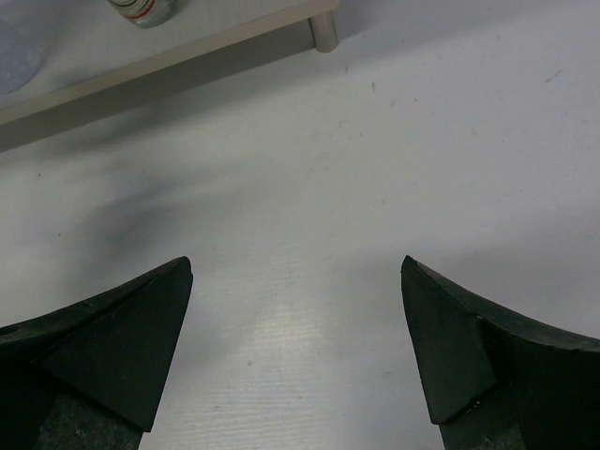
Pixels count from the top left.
What is the separation between the fingertips and the bottle at pixel (159, 13)? Give it in inches. Roughly is fine.
13
